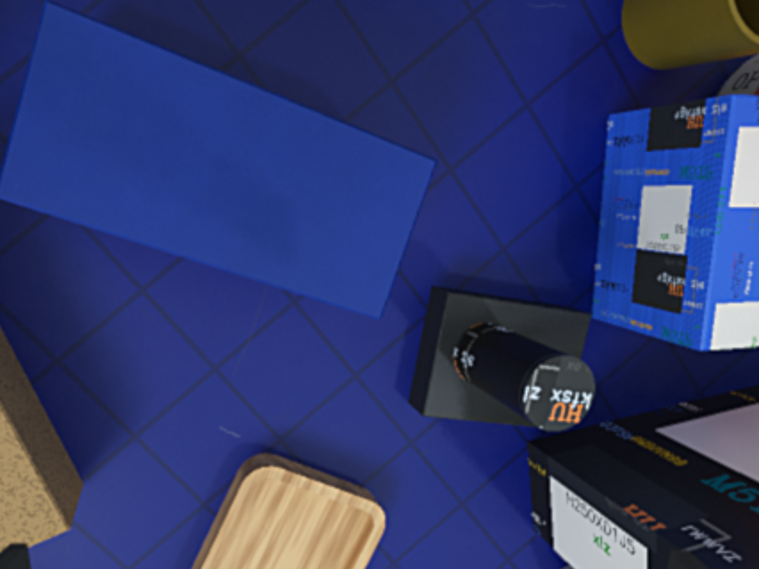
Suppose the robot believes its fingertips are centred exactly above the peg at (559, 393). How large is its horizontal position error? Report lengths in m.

0.088

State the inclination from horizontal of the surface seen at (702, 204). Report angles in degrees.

90

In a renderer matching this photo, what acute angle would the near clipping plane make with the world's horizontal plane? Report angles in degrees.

19

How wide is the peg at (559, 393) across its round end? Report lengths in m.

0.024

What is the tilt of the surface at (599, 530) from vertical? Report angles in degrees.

0

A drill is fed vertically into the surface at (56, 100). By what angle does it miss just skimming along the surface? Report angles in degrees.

90

